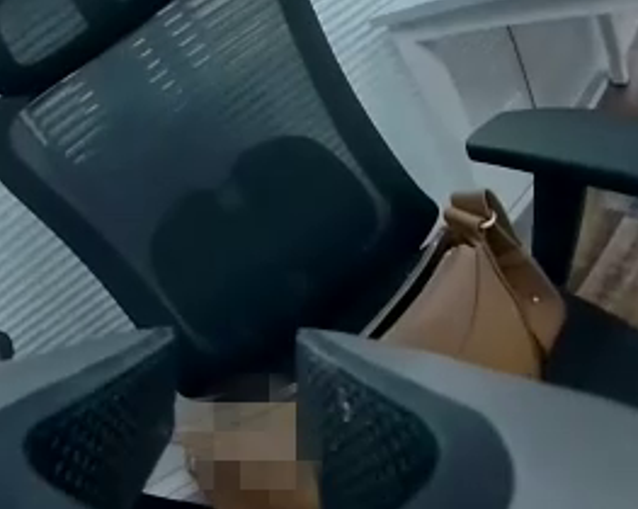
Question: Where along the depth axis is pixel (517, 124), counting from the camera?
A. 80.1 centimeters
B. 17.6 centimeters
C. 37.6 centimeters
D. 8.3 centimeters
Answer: C. 37.6 centimeters

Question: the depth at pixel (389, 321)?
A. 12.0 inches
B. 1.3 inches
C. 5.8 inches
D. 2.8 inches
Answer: A. 12.0 inches

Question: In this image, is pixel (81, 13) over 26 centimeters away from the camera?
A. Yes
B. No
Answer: A. Yes

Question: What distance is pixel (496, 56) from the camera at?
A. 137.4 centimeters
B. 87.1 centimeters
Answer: B. 87.1 centimeters

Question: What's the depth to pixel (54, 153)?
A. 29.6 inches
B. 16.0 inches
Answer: B. 16.0 inches

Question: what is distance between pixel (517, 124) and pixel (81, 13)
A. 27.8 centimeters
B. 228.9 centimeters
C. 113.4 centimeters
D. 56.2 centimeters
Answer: D. 56.2 centimeters

